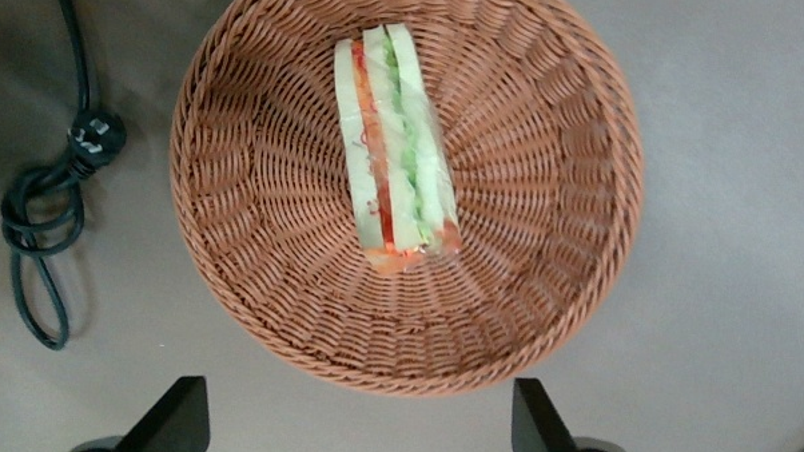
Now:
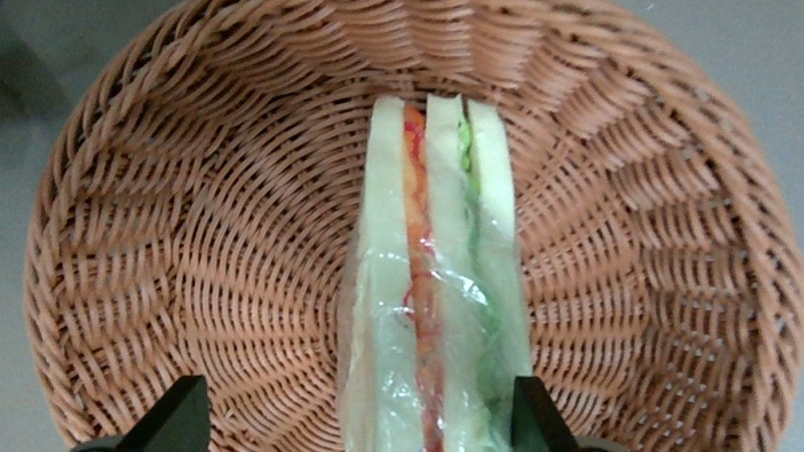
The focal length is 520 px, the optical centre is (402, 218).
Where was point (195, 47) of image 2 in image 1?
[227, 48]
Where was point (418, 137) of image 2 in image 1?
[360, 55]
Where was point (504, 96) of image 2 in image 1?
[414, 16]
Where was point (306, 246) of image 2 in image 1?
[329, 153]
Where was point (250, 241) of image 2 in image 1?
[295, 161]
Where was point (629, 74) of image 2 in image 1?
out of view
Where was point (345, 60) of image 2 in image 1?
[313, 28]
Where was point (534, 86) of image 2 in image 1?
[427, 3]
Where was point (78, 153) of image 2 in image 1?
[184, 131]
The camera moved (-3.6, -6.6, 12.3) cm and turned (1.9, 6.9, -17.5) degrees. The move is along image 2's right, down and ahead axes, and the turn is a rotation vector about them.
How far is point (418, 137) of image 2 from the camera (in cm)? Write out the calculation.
In image 1: (360, 55)
Lens distortion: small
With the camera's turn undone = (360, 55) rotated by (-1.9, -6.9, 17.5) degrees = (347, 57)
Disparity in y = 57 - 137 = -80 px
Pixels from centre = 57 - 218 = -161 px
Depth = (focal length · move down - pixels from centre · move ahead) / disparity = (520 · (-6.6) - (-161) · 12.3) / (-80) = (-3432 - (-1980.3)) / (-80) = -1451.7 / (-80) = 18.1 cm
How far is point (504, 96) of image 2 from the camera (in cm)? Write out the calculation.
In image 1: (414, 16)
Lens distortion: small
With the camera's turn undone = (414, 16) rotated by (-1.9, -6.9, 17.5) degrees = (409, 39)
Disparity in x = 409 - 504 = -95 px
Pixels from centre = 409 - 402 = 7 px
Depth = (focal length · move right - pixels from centre · move ahead) / disparity = (520 · (-3.6) - 7 · 12.3) / (-95) = (-1872 - 86.1) / (-95) = -1958.1 / (-95) = 20.6 cm
